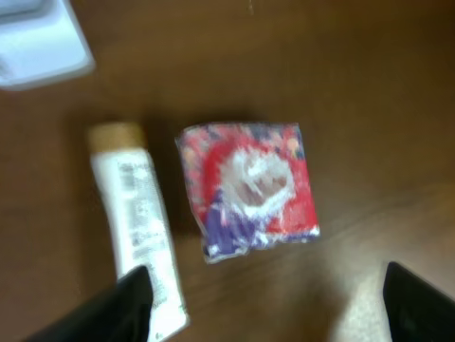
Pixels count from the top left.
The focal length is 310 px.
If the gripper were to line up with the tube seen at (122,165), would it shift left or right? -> Hmm, left.
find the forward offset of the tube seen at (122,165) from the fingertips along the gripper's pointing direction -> 18.4 centimetres more.
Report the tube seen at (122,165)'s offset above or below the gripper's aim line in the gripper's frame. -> Go 4.7 centimetres down.
